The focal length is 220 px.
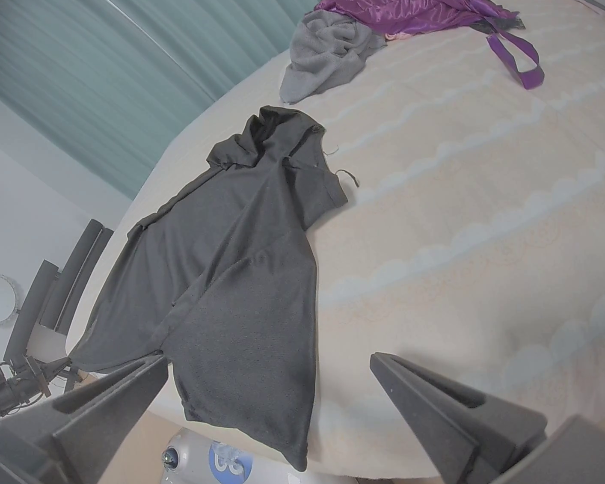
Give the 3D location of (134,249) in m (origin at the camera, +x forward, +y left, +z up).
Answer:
(0.448, 0.412, -0.015)

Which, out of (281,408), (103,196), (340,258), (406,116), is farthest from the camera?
(103,196)

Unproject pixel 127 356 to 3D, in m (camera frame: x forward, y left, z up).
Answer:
(0.214, 0.226, -0.153)

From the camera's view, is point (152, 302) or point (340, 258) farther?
point (152, 302)

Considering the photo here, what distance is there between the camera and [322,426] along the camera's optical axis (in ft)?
0.361

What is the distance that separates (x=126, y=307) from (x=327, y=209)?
38.6cm

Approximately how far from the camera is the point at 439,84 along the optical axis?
0.208 meters

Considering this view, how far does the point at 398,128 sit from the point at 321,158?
0.282 ft

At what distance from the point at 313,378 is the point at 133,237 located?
0.569 m

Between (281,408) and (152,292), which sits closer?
(281,408)

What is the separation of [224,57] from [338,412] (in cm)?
179.3

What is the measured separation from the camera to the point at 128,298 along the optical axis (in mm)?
321

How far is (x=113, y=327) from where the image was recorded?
0.973 ft

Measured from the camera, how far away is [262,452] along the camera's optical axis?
0.118m

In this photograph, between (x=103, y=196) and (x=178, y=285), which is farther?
(x=103, y=196)

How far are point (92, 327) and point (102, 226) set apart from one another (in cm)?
220.4

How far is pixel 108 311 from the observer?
13.61 inches

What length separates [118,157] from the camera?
166.0cm

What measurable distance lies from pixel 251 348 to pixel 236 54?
1.718m

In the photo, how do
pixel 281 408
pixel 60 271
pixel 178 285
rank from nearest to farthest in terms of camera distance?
pixel 281 408 → pixel 178 285 → pixel 60 271

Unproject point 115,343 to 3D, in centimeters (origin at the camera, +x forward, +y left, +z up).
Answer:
(26.1, 30.0, -16.9)

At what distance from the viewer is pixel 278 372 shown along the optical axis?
132 mm

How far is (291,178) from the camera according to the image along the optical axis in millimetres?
200
